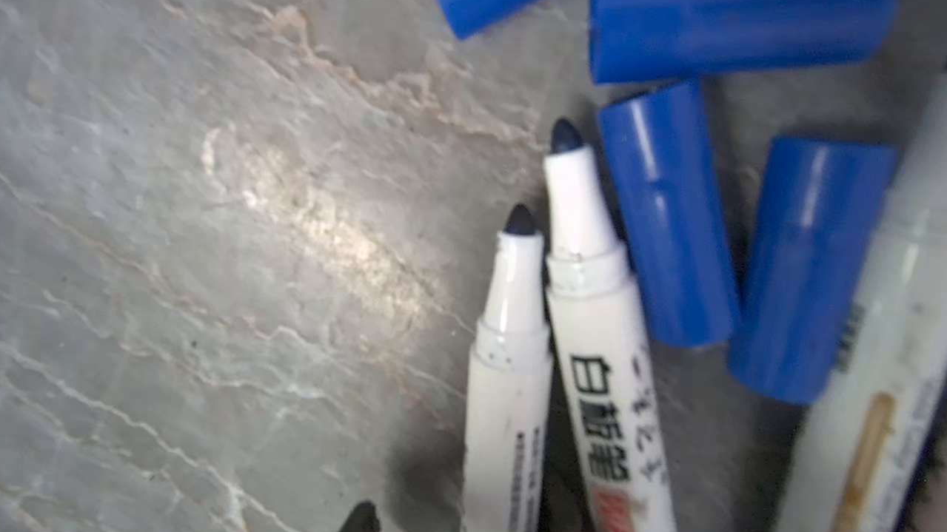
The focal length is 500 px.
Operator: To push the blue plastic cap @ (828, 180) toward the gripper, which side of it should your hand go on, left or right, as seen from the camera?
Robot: Right.
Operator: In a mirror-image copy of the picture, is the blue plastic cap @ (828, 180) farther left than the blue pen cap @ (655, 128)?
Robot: Yes.
